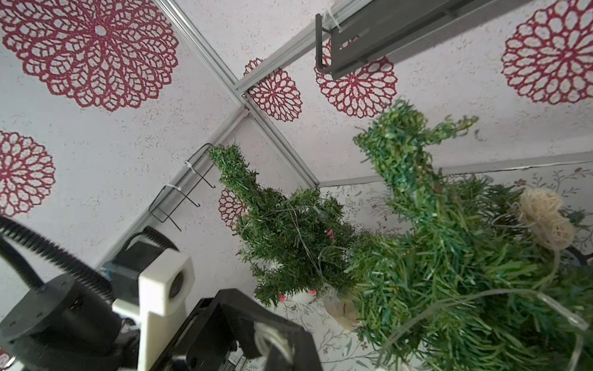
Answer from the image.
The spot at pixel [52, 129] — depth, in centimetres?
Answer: Roughly 65.2 centimetres.
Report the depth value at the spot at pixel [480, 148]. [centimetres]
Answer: I'd say 64.2 centimetres.
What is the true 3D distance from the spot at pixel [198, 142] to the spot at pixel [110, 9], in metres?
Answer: The distance is about 0.375 metres.
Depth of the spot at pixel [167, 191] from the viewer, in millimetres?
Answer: 771 millimetres or so.
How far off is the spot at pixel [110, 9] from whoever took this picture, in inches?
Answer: The depth is 28.9 inches.
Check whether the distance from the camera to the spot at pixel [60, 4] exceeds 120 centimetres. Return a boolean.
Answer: false
